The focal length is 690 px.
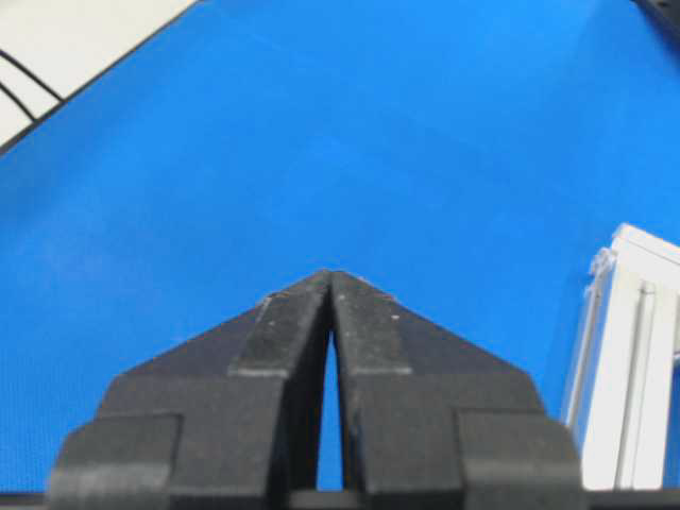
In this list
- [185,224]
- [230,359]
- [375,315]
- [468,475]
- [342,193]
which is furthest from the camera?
[342,193]

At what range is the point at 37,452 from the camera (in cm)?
22.2

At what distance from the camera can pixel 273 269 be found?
29.1cm

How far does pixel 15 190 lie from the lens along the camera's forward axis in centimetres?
29.3

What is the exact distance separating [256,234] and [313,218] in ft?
0.096

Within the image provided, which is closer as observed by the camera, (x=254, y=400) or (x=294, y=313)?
(x=254, y=400)

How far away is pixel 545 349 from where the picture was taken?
0.958 ft

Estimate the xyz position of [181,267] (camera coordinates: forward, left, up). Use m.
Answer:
(0.283, 0.063, -0.001)

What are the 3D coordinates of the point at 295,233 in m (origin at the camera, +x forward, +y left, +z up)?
(0.307, 0.018, 0.014)

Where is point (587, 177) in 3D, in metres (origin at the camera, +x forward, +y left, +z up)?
(0.378, -0.137, 0.048)

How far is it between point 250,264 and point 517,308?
11.9cm

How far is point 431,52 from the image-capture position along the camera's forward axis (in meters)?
0.431

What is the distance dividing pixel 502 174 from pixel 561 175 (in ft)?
0.118

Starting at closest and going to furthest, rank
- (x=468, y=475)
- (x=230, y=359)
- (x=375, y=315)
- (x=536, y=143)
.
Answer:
(x=468, y=475) → (x=230, y=359) → (x=375, y=315) → (x=536, y=143)

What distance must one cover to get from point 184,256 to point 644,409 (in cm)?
18.8

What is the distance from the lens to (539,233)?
0.340m

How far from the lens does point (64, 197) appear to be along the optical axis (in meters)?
0.296

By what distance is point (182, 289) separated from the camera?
0.902 ft

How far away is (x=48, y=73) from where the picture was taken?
0.349 metres

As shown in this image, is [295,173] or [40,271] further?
[295,173]

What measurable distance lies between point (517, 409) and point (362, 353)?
2.5cm

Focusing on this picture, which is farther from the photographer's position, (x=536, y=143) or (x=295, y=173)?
(x=536, y=143)

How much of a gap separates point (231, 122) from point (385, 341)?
0.270 m
